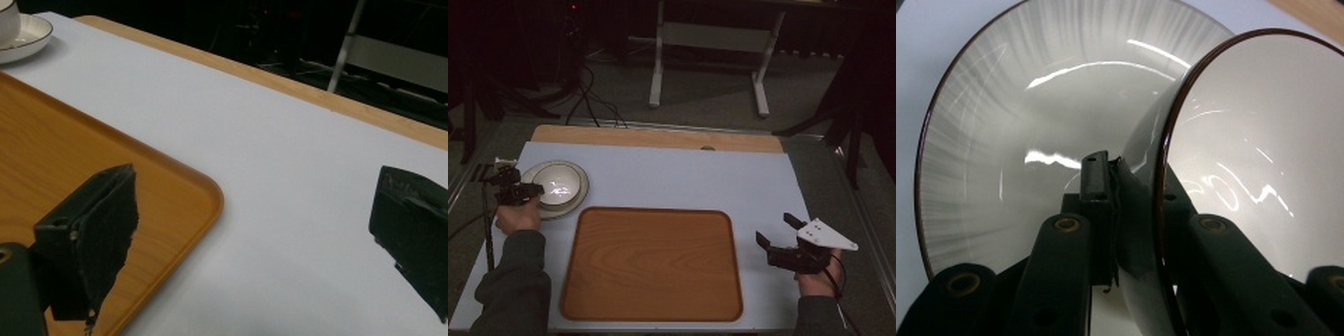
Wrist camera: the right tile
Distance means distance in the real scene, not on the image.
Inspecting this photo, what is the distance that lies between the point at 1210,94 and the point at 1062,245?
8.1 cm

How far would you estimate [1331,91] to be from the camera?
0.355ft

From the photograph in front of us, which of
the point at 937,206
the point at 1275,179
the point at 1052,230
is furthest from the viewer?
the point at 1275,179

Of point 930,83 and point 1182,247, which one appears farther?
point 930,83

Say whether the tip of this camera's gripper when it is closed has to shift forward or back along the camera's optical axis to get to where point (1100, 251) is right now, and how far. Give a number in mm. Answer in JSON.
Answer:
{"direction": "back", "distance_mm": 37}

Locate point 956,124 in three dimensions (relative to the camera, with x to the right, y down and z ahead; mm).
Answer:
(-56, -15, 99)

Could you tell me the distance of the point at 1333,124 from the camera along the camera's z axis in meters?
0.113

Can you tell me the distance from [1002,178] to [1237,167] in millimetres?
101

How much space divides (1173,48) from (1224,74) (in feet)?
0.200

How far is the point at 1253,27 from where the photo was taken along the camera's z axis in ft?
0.741

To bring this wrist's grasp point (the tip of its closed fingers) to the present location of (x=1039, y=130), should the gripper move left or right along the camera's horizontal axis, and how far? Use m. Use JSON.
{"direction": "left", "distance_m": 0.034}

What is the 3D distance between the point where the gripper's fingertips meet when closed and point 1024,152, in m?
0.042

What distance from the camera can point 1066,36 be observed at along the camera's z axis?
0.435 feet

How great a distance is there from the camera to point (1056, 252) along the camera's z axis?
0.195ft

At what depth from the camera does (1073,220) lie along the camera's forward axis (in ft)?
0.233

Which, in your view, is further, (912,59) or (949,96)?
(912,59)

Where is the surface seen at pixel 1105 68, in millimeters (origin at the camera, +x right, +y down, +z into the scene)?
(-7, -48, 146)

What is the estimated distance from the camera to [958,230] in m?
0.093

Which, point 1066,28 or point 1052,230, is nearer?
point 1052,230

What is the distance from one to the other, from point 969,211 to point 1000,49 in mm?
61

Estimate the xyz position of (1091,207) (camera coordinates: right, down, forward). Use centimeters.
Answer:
(-0.7, 1.0, 7.7)

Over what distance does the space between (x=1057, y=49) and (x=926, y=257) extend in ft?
0.317

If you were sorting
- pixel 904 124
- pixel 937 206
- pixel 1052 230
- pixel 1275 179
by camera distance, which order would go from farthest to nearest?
pixel 1275 179 > pixel 904 124 > pixel 937 206 > pixel 1052 230

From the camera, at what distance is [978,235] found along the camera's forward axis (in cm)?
10.1

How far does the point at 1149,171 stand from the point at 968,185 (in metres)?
0.065

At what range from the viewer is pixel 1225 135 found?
13.2 centimetres

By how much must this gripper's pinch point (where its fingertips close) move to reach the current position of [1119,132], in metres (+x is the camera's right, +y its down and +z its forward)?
(0.000, -0.025, 0.033)
